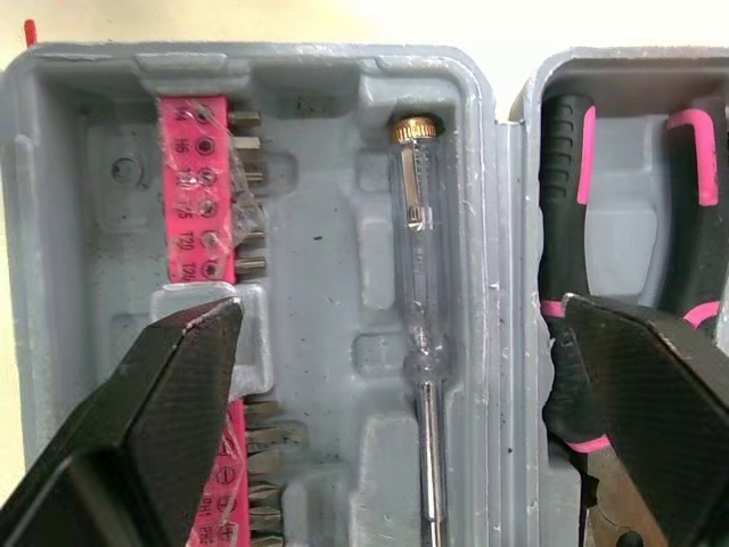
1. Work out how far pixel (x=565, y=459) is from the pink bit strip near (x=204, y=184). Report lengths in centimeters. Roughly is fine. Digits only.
13
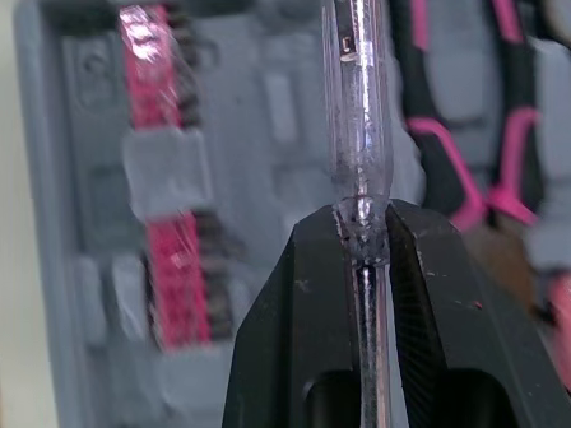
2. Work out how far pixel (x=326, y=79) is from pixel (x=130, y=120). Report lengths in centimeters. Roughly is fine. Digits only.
11
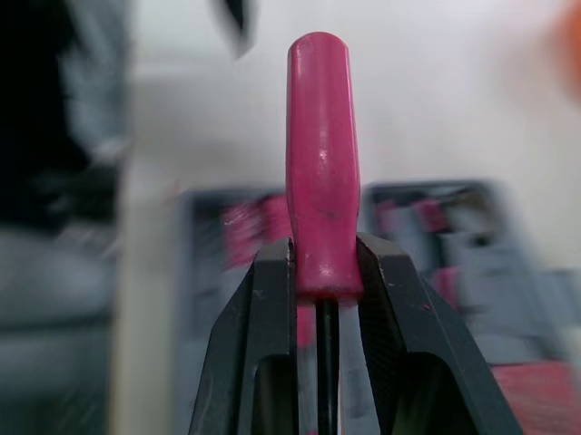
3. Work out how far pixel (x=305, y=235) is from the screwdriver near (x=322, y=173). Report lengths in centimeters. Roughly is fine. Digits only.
2
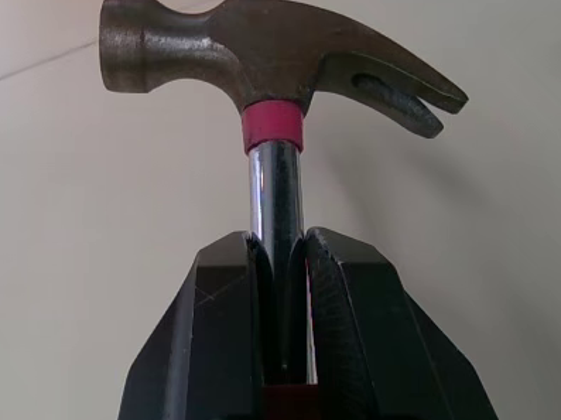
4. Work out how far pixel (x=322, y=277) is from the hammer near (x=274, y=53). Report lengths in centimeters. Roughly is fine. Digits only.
5
